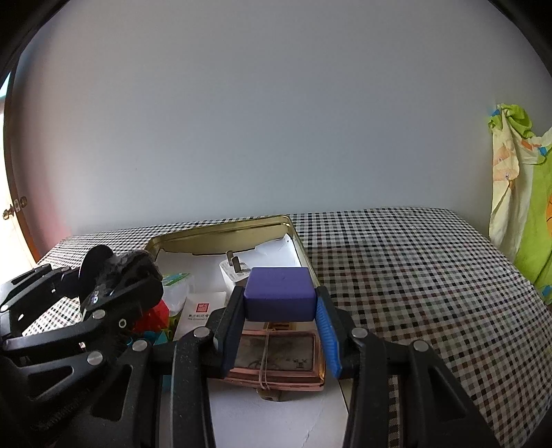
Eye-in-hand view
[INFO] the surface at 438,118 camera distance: 29 centimeters
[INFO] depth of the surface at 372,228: 34 centimeters
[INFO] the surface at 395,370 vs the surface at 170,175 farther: the surface at 170,175
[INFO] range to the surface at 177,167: 39 centimeters
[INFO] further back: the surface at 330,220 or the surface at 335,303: the surface at 330,220
